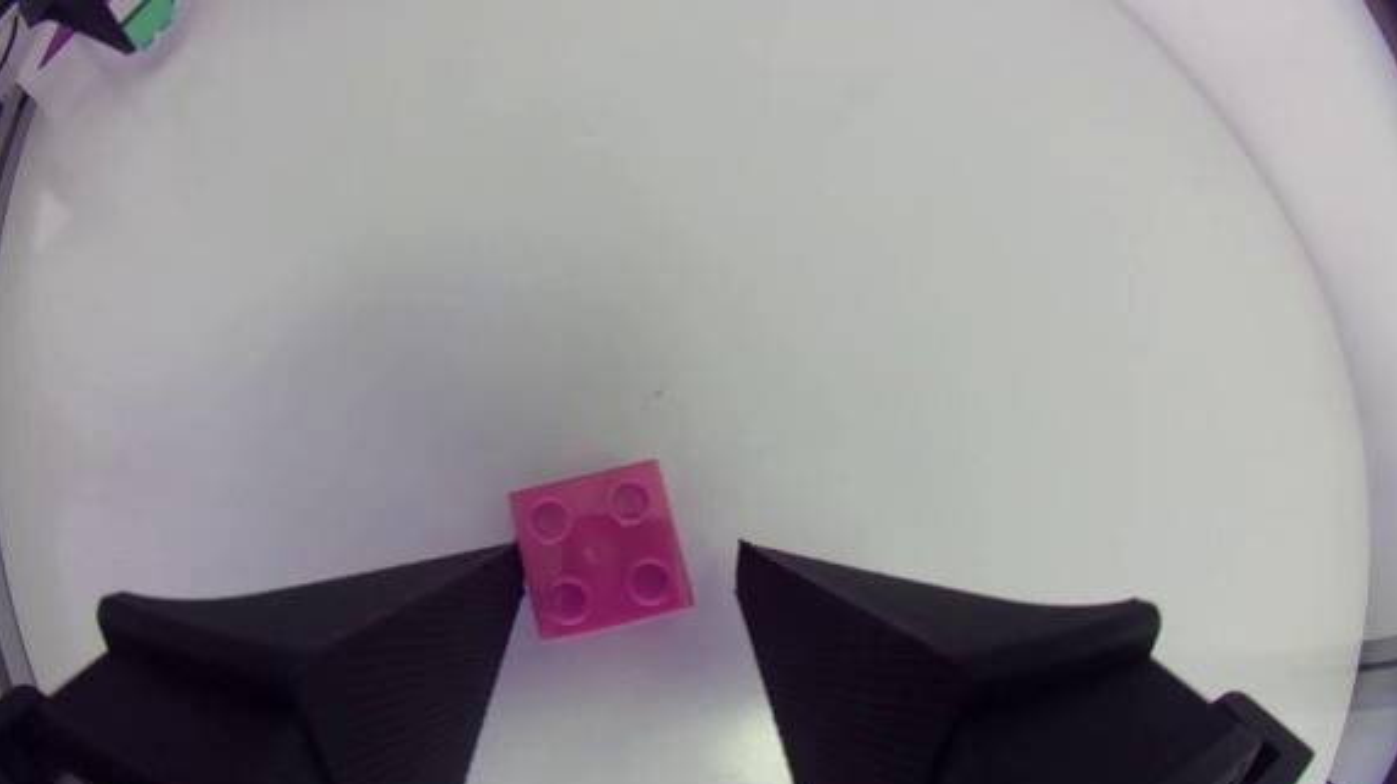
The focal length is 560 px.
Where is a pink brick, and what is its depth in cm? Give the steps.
Position in the image: (592, 521)
Edges: (524, 568), (676, 531)
Span in the image = √((676 - 524)² + (568 - 531)²) = 156 px
Actual span ≈ 3.2 cm
Depth = focal length × actual span / span in the image = 560 × 3.2 / 156 = 11.5 cm
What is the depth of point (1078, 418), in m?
0.141
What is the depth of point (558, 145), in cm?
16.0
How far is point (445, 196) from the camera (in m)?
0.154
